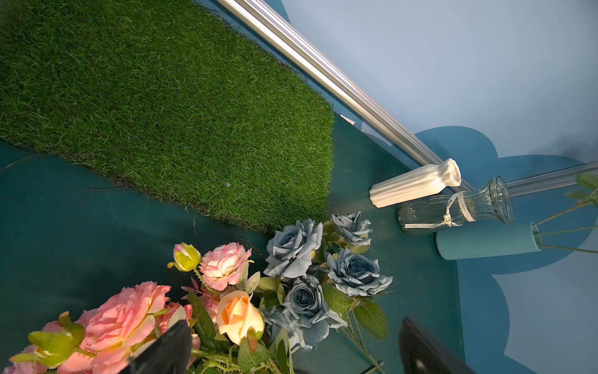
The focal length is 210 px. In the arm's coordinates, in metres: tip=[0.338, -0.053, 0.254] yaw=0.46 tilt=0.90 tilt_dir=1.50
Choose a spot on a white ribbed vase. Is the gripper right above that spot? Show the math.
White ribbed vase: pixel (422, 182)
Going straight down, the gripper lands at: (208, 288)
Offset right in the picture ≈ 0.373 m
Offset up in the picture ≈ 0.174 m
Picture right, in the arm's axes = (cos(yaw), sin(yaw)) = (cos(0.46), sin(0.46)) = (0.896, 0.444)
Picture up, in the arm's axes = (-sin(yaw), cos(yaw)) = (-0.444, 0.896)
Move = offset right · picture right + offset up · picture up = 0.373 · (0.896, 0.444) + 0.174 · (-0.444, 0.896) = (0.257, 0.322) m
New position = tip + move = (0.338, -0.053) + (0.257, 0.322) = (0.595, 0.269) m
Length of the move = √(0.257² + 0.322²) = 0.412 m
Lined up (within 0.02 m)? 0.412 ≥ 0.02, so no
